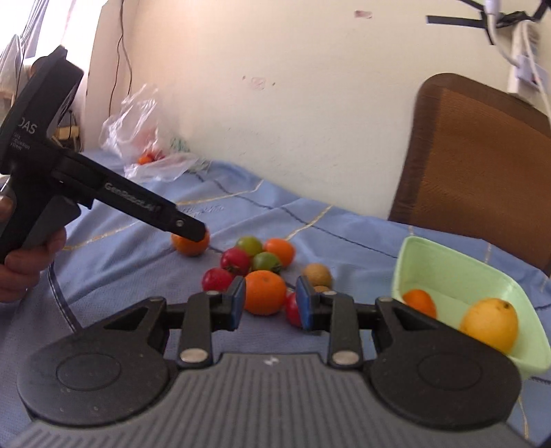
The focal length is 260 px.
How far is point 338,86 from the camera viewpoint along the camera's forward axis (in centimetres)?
40.5

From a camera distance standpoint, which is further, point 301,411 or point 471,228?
point 471,228

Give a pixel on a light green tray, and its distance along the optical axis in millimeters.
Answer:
(458,273), 239 millimeters

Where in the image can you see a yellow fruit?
(490, 324)

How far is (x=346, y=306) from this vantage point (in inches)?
3.44

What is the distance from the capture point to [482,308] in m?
0.152

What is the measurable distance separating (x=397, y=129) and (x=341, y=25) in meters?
0.224

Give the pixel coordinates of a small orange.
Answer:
[419,303]

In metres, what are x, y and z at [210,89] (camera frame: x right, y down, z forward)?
(-0.142, -0.315, 0.542)

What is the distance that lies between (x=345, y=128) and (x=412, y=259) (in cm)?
26.9

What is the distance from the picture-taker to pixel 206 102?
1.833ft

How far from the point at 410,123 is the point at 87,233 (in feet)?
1.617

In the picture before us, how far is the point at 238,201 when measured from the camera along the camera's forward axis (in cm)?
42.4

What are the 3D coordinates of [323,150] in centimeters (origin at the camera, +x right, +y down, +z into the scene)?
(9.9, -13.3, 45.9)

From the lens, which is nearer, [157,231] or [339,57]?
[157,231]

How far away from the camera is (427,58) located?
305mm

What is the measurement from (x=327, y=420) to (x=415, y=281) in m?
0.282

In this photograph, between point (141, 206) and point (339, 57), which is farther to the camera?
point (339, 57)

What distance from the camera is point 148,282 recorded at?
20.1cm

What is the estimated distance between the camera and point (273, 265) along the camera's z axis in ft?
0.738
